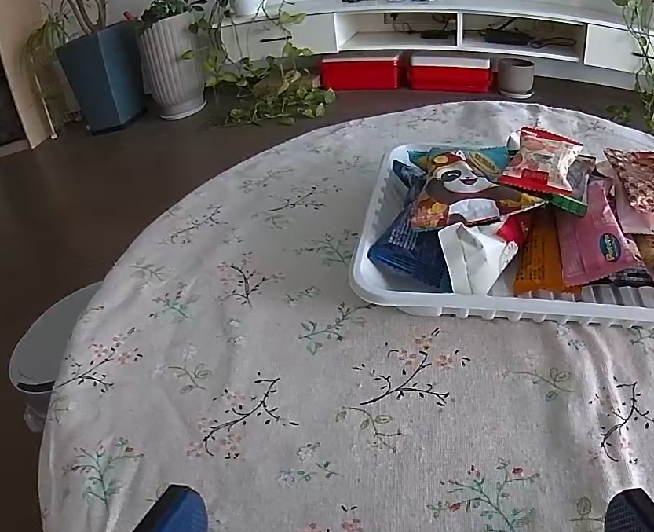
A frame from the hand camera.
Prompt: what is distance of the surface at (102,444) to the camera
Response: approx. 0.238 m

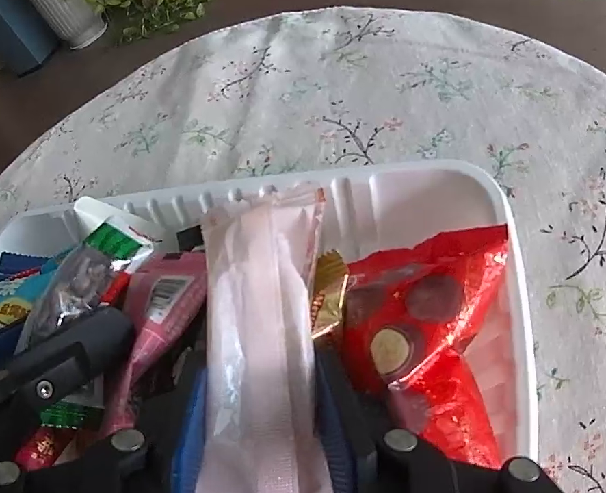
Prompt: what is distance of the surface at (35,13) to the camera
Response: approx. 1.656 m

